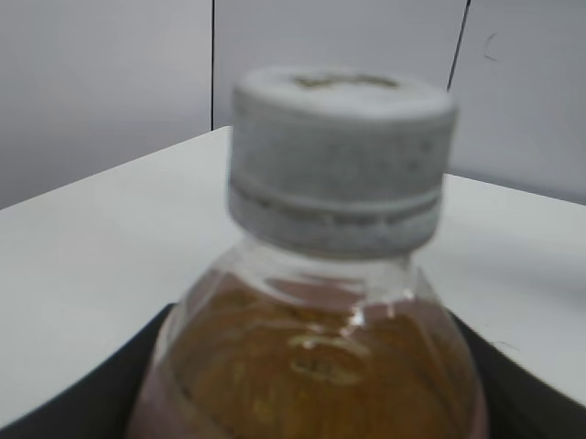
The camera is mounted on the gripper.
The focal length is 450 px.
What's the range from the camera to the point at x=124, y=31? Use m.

0.635 meters.

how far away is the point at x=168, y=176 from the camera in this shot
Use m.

Looks like 0.556 meters.

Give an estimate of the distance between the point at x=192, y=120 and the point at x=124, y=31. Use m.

Somewhere around 0.200 meters.

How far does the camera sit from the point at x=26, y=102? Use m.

Approximately 0.553 meters.

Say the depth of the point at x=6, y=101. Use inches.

Maybe 21.0 inches.

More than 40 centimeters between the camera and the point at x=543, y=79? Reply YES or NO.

YES

